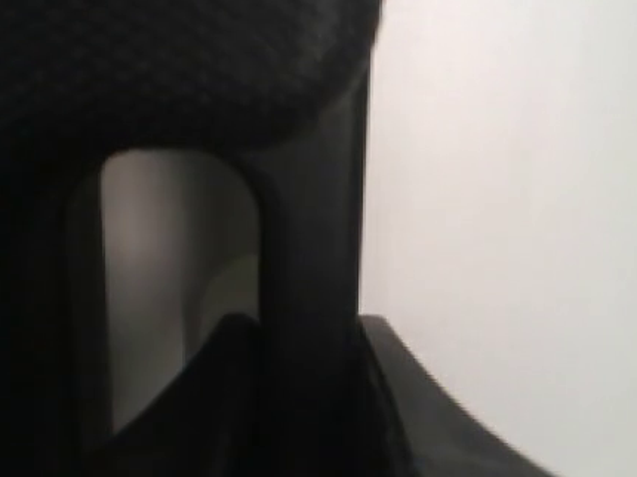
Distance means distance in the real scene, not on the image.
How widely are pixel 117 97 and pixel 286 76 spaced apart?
0.017 meters

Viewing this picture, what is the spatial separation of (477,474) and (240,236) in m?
0.078

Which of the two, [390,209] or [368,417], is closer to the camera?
[368,417]

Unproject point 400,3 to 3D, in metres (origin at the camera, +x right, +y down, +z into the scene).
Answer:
(0.015, -0.042, 0.131)

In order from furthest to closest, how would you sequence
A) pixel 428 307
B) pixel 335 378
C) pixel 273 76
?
pixel 428 307, pixel 335 378, pixel 273 76

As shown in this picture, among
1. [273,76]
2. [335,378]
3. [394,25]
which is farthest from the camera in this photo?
[394,25]

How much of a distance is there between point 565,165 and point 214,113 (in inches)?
3.61

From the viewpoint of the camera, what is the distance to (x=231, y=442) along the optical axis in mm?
82

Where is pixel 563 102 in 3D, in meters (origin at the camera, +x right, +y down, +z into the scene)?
(0.047, -0.026, 0.141)

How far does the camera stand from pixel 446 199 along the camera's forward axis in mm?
145

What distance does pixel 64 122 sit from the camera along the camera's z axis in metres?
0.074

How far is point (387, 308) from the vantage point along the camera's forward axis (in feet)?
0.495

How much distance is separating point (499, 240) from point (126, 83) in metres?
0.096

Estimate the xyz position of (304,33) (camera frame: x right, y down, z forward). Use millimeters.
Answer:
(-1, -21, 74)

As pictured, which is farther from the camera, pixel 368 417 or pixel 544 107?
pixel 544 107

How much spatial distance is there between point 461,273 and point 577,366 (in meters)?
0.035

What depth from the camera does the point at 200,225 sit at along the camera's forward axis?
139 mm

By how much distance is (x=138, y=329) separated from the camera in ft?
0.473

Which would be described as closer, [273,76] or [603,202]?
[273,76]

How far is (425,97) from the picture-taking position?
0.137 meters

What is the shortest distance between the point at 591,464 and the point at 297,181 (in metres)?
0.119

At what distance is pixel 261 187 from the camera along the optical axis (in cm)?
9.0

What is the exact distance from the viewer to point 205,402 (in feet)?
0.284
